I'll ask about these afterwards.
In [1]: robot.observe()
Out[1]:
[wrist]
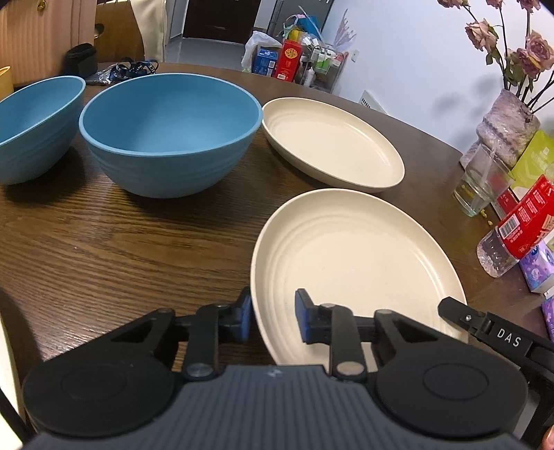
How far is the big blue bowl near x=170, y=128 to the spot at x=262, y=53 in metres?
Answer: The distance from the big blue bowl near x=170, y=128 to the spot at x=262, y=53 is 1.765 m.
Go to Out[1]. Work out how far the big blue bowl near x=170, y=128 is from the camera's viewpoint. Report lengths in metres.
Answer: The big blue bowl near x=170, y=128 appears at a camera distance of 0.239 m.
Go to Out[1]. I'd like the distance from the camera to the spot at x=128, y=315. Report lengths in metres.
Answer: From the lens, the spot at x=128, y=315 is about 0.140 m away.
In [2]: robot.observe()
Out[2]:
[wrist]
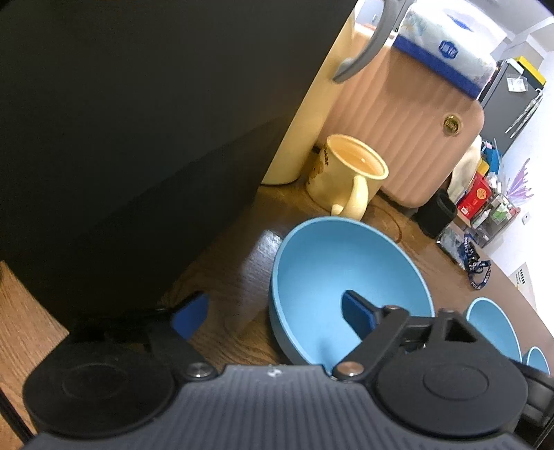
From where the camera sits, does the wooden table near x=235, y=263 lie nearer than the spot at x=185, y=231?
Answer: no
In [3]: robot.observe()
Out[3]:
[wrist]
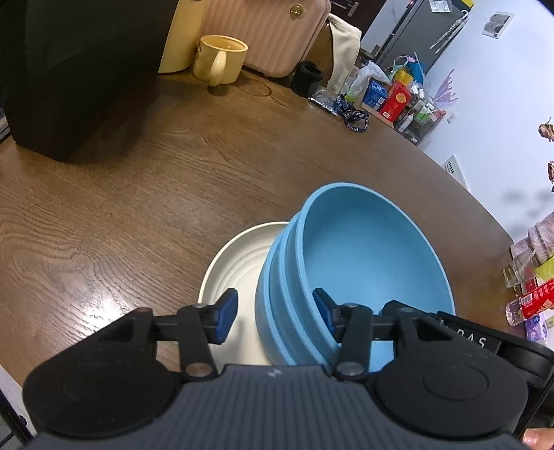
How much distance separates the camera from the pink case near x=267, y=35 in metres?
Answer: The camera sees the pink case near x=267, y=35 at a depth of 0.425 m.
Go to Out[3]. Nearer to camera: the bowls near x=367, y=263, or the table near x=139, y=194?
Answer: Between the bowls near x=367, y=263 and the table near x=139, y=194, the one closer to the camera is the bowls.
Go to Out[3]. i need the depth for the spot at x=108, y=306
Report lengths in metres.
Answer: Seen from the camera, the spot at x=108, y=306 lies at a depth of 0.187 m.
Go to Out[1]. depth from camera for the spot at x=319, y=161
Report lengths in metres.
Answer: Seen from the camera, the spot at x=319, y=161 lies at a depth of 0.297 m.
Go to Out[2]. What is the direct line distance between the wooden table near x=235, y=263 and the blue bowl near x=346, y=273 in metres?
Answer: The segment joining the wooden table near x=235, y=263 and the blue bowl near x=346, y=273 has a length of 0.108 m.
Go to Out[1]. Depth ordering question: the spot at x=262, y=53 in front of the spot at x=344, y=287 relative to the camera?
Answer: no
